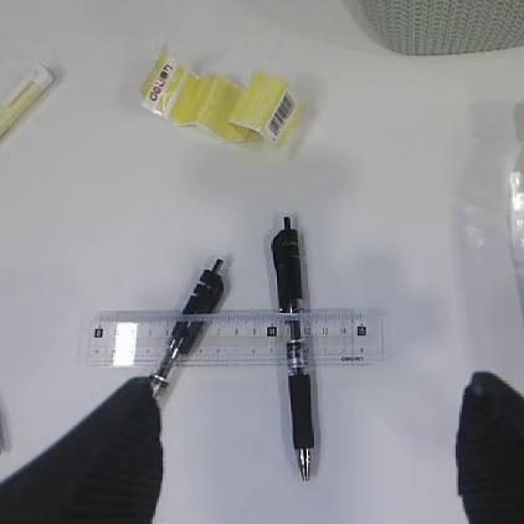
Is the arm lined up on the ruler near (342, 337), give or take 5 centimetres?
No.
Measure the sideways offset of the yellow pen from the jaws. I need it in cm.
Left 17.5 centimetres.
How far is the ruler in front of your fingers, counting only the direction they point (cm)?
19.3 centimetres.
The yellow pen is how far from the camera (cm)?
40.6 centimetres.
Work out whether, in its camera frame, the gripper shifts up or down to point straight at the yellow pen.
Up.
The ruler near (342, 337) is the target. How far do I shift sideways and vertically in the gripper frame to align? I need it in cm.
Right 2.4 centimetres; down 10.5 centimetres.
